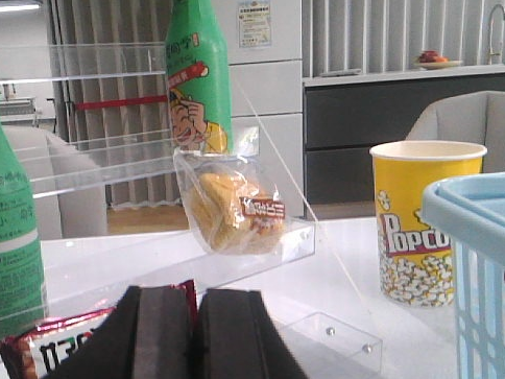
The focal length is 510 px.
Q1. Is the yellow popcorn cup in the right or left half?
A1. Right.

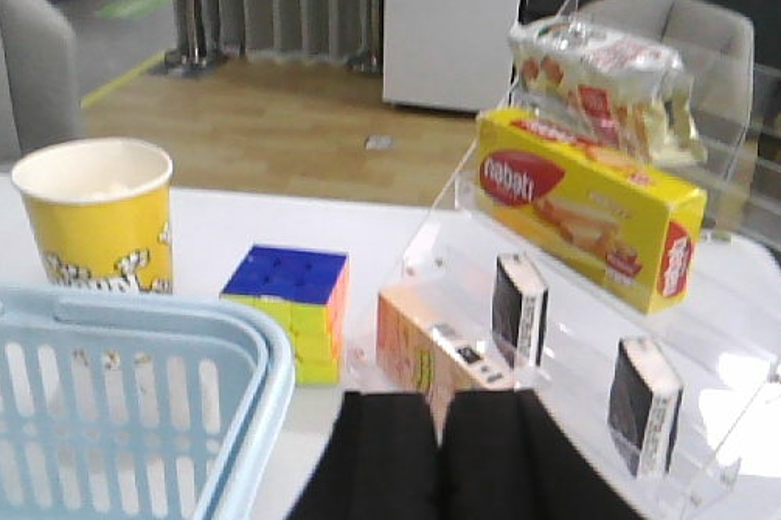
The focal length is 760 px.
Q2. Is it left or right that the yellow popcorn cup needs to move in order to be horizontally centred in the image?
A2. Right.

